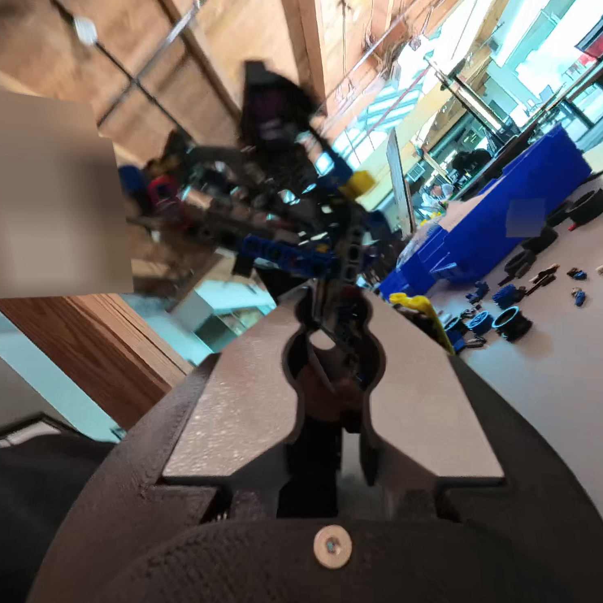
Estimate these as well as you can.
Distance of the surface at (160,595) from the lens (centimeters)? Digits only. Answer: 4.4
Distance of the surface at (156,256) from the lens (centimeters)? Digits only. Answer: 516.5
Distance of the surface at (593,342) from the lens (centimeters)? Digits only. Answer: 21.8
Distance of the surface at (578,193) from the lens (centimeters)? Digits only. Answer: 51.3
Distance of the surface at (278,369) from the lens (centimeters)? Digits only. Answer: 8.8
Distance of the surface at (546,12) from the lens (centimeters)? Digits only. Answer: 460.9
